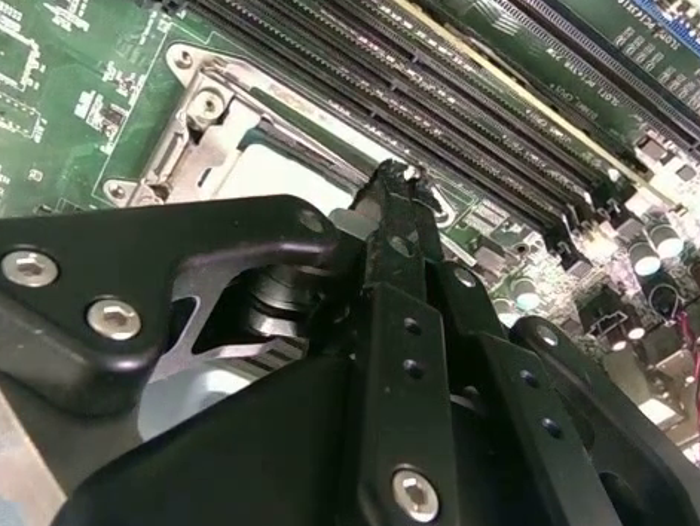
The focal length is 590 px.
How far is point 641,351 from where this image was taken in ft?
0.73

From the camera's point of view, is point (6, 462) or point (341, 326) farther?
point (341, 326)

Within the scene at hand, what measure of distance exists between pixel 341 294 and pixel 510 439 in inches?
1.73

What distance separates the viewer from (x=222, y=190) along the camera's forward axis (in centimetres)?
18.6

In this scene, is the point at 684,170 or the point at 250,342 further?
the point at 684,170

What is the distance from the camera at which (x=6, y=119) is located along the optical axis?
18.4 centimetres

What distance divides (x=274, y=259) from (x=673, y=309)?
0.499ft

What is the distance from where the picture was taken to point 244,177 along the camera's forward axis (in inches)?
7.18

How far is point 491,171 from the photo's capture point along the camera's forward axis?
0.18 m

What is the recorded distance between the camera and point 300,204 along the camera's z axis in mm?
113

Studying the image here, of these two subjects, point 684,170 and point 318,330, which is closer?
point 318,330

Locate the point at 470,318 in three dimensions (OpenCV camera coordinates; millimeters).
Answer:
(22, 10, 110)

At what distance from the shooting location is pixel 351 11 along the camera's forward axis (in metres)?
0.15

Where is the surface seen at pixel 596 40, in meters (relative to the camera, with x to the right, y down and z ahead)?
(0.063, -0.057, 0.147)

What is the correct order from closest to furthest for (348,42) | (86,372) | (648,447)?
1. (86,372)
2. (648,447)
3. (348,42)

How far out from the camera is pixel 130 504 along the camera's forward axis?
56 millimetres

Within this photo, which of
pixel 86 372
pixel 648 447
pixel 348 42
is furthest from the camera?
pixel 348 42

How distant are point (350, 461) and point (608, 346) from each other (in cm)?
19.4

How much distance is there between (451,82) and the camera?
0.536 feet

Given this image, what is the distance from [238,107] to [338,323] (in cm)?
8.7

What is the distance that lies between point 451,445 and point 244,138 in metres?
0.13

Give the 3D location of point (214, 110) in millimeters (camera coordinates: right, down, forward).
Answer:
(-39, -44, 170)
